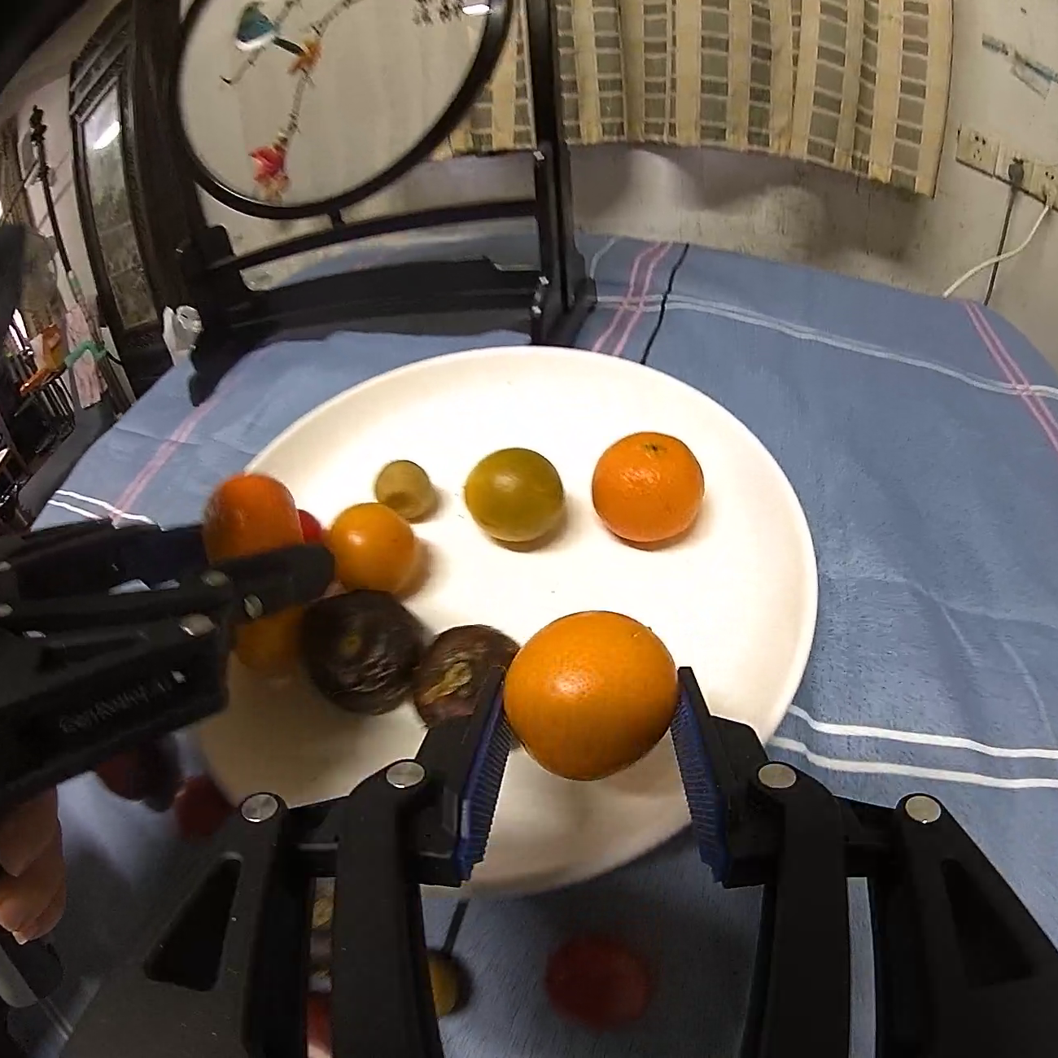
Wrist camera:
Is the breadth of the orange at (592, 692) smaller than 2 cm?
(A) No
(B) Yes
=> A
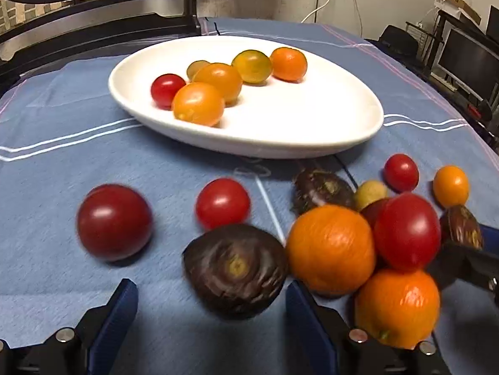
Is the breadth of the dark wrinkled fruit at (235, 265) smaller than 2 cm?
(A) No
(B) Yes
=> A
